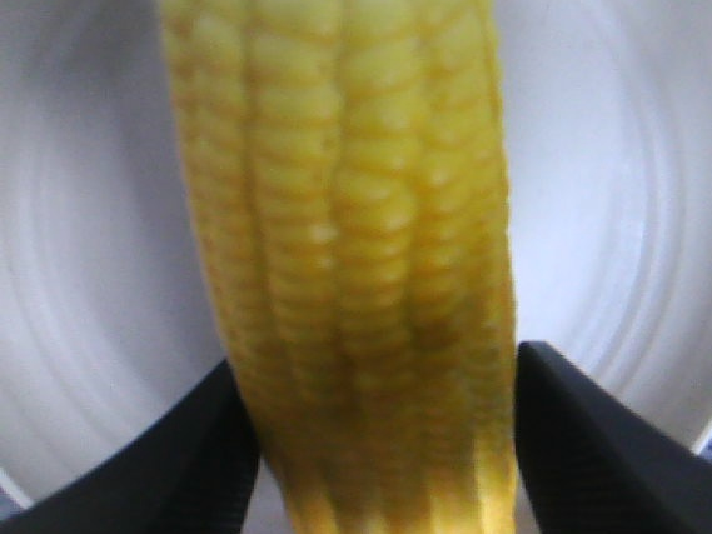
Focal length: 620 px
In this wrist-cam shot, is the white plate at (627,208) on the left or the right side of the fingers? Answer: right
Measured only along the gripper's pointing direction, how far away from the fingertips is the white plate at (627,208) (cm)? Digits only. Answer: 4.7
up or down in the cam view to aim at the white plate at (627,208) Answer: up
